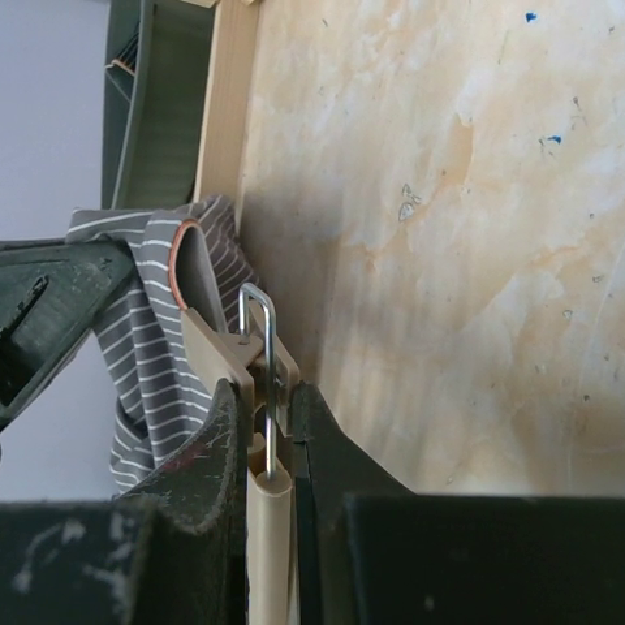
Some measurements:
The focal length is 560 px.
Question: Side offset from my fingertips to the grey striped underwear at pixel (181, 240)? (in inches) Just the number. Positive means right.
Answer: -1.3

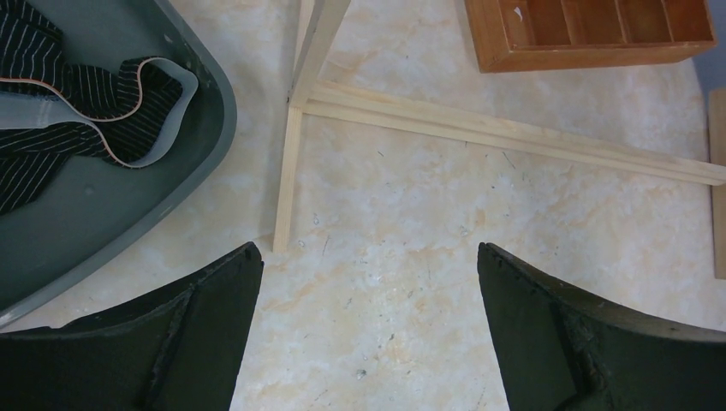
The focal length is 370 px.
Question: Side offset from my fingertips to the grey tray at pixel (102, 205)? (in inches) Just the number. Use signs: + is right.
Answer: -8.1

